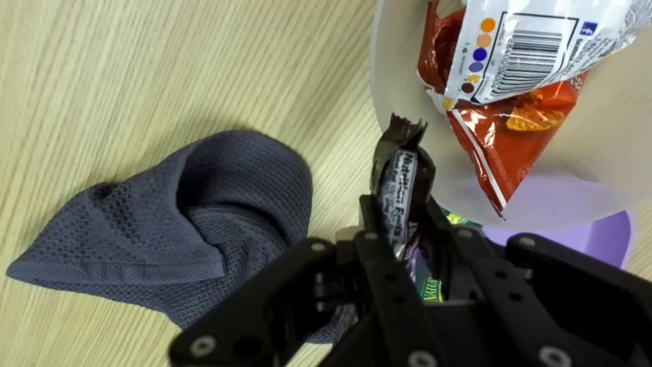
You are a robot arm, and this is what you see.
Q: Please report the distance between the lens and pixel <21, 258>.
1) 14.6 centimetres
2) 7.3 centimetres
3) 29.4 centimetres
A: 3
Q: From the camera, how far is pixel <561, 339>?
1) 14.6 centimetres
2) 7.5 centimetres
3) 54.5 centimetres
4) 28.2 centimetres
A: 2
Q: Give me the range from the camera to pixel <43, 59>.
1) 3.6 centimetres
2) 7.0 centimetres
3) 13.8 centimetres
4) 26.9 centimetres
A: 4
